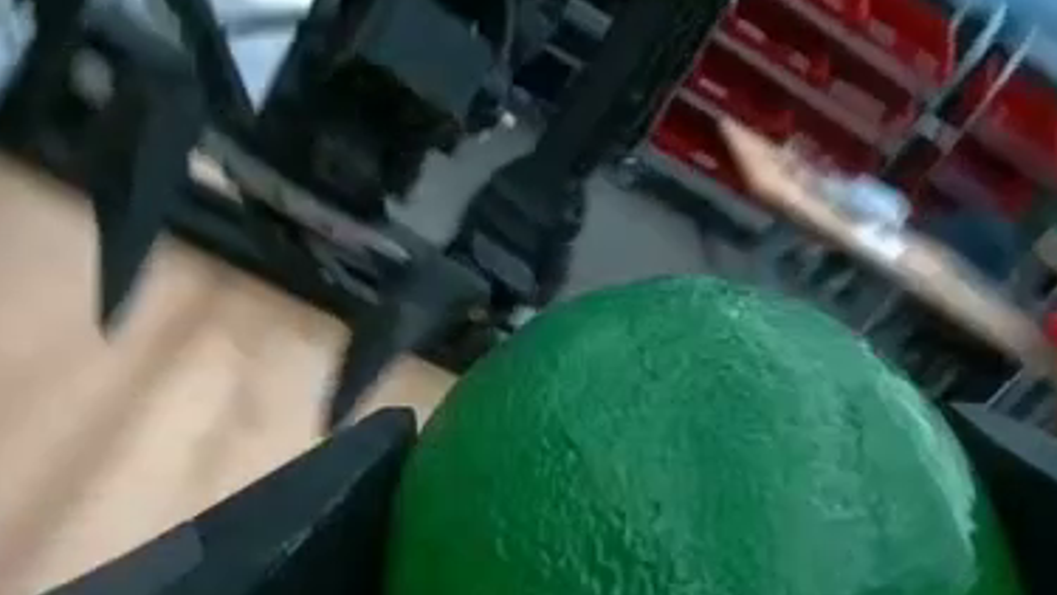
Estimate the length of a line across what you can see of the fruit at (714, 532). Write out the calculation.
Physical span ≈ 5.5 cm
Opposite edges: (393, 532), (999, 532)
Apparent span = 999 − 393 = 606 px
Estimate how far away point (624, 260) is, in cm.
343.2
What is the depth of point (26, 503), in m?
0.415
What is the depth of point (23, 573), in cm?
38.7
